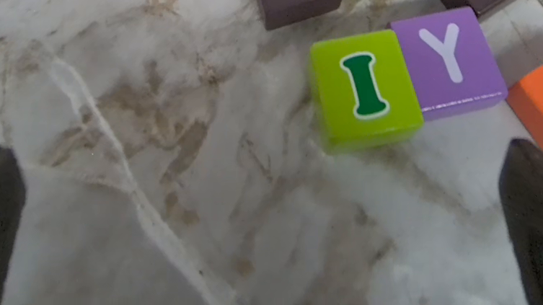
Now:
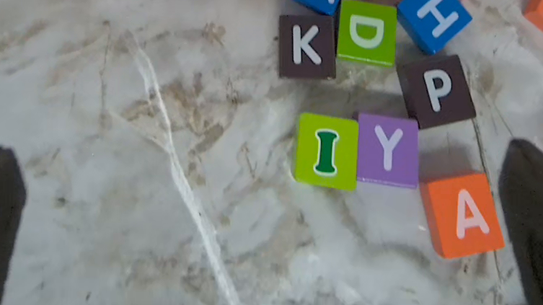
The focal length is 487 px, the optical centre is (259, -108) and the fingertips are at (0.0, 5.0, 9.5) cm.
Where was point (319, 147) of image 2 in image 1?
[353, 81]
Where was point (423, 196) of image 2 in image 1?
[517, 106]
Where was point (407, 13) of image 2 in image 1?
out of view
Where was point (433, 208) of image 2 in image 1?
[541, 109]
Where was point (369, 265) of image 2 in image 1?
[487, 248]
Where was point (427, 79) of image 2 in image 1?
out of view
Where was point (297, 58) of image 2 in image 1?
out of view
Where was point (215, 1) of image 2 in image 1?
out of view
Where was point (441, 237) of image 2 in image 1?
out of view
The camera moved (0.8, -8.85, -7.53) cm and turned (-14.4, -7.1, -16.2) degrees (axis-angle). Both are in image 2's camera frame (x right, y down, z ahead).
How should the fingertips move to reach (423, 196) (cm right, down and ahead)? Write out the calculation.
Match in image 1: (517, 106)
Lens distortion: small, but non-square pixels can throw off triangulation
Estimated depth: about 23.5 cm
Right of the camera: about 7.9 cm
Down from the camera: about 13.7 cm
From the fingertips = (right, down, depth) - fingertips = (7.9, 13.7, 23.5) - (0.0, 5.0, 9.5) = (7.9, 8.7, 14.0) cm
Between the fingers? no
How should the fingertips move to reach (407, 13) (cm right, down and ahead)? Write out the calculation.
Match in image 1: out of view, so can't triangulate
Estimated depth: about 25.7 cm
Right of the camera: about 7.8 cm
Down from the camera: about 6.0 cm
From the fingertips = (right, down, depth) - fingertips = (7.8, 6.0, 25.7) - (0.0, 5.0, 9.5) = (7.8, 1.0, 16.2) cm
Between the fingers? no
